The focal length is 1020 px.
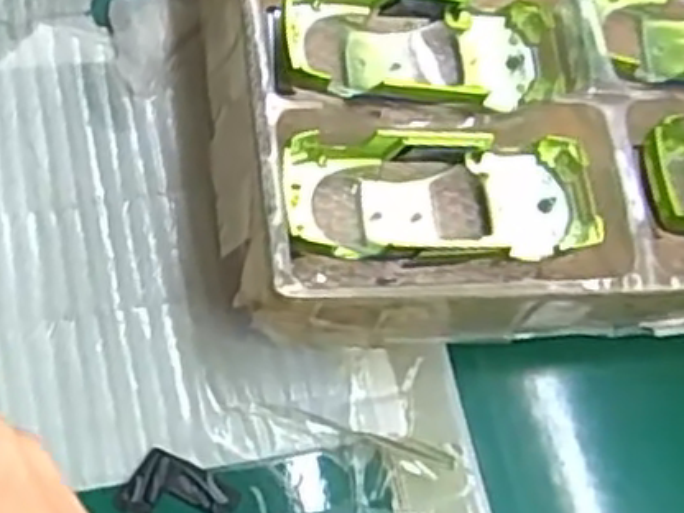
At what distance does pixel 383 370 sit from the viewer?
512mm

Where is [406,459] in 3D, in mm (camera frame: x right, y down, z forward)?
(26, 93, 501)

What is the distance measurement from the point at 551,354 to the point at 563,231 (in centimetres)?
16.4

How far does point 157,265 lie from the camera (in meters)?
0.50

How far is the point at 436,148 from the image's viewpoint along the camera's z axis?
46.5 centimetres

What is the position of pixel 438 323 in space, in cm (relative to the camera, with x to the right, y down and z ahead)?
(3.6, 2.6, 44.2)

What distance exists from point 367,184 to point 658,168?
121 millimetres

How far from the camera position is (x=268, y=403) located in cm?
49.1

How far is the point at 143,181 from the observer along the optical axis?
20.00 inches

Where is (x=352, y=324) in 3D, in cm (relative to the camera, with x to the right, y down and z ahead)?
(0.2, 2.7, 43.9)

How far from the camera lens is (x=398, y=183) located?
1.547 ft

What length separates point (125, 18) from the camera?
20.61 inches

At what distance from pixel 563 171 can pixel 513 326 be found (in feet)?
0.25

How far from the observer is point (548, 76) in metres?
0.49

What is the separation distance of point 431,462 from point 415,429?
17 millimetres

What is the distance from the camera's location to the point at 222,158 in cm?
45.3
